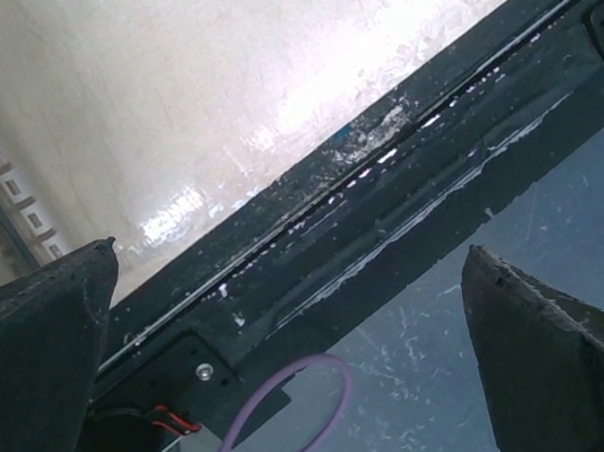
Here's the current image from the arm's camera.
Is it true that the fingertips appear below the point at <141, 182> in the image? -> yes
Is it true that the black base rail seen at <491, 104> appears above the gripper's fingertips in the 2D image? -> yes
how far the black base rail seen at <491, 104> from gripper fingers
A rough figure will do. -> 0.37 m
